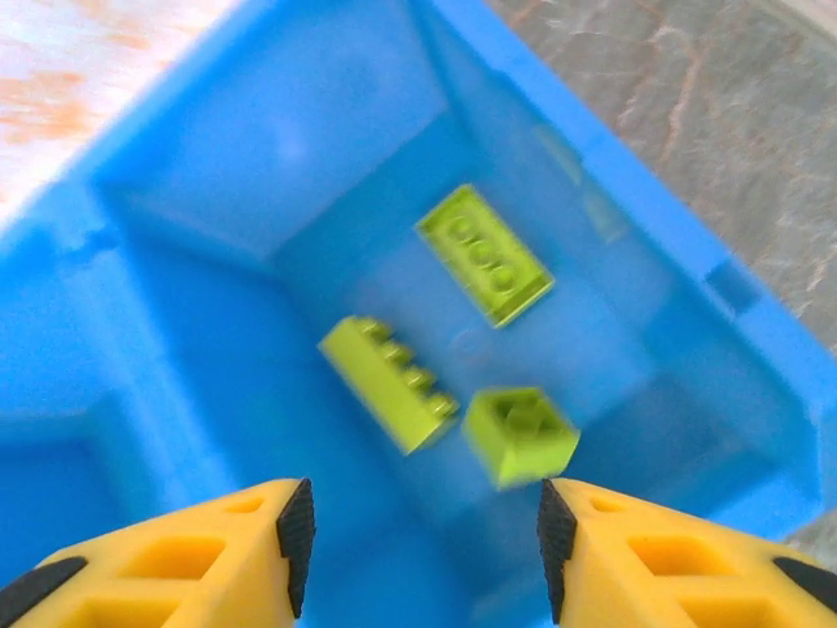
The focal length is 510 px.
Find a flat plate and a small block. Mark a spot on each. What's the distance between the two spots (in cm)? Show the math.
Flat plate: at (484, 255), depth ≈ 23.8 cm
Small block: at (522, 436), depth ≈ 19.0 cm
Difference in the image plane ≈ 7.3 cm
Depth difference = 23.8 - 19.0 = 4.8 cm
Straight-line distance = √(difference in the image plane² + depth difference²) = √(7.3² + 4.8²) = 8.7 cm
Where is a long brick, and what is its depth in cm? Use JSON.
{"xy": [389, 382], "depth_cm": 21.8}
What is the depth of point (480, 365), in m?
0.241
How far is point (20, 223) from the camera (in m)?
0.192
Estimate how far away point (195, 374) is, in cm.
16.5
